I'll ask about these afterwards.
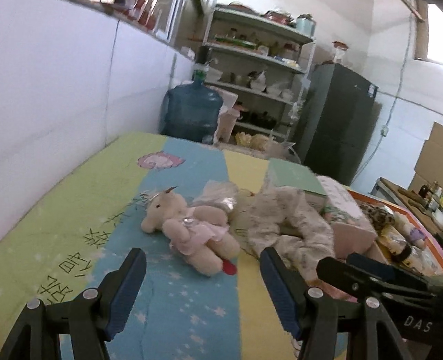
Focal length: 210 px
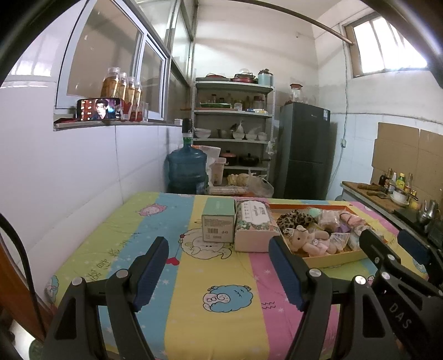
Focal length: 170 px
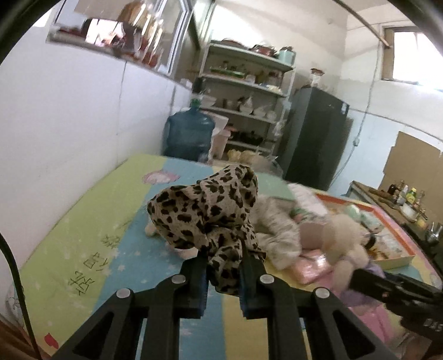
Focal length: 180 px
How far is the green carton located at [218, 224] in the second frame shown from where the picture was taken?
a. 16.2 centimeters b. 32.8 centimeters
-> b.
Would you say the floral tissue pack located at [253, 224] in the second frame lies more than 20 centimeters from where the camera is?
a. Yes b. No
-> a.
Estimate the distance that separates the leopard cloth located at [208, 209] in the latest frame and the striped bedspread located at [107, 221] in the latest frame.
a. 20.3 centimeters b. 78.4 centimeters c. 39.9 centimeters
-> a.
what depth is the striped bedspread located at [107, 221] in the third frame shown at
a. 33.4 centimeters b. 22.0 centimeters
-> b.
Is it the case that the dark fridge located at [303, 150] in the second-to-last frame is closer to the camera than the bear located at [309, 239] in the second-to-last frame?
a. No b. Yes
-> a.
